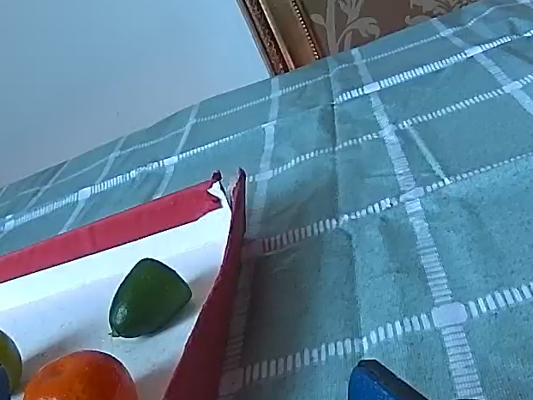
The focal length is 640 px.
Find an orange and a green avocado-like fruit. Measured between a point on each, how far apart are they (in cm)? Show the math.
Orange: at (80, 394), depth ≈ 22.6 cm
Green avocado-like fruit: at (151, 293), depth ≈ 29.4 cm
Gap across the image ≈ 3.7 cm
Depth gap = 29.4 - 22.6 = 6.8 cm
Total distance = √(gap across the image² + depth gap²) = √(3.7² + 6.8²) = 7.7 cm
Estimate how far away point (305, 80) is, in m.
0.609
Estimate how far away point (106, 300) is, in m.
0.353
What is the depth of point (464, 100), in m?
0.386
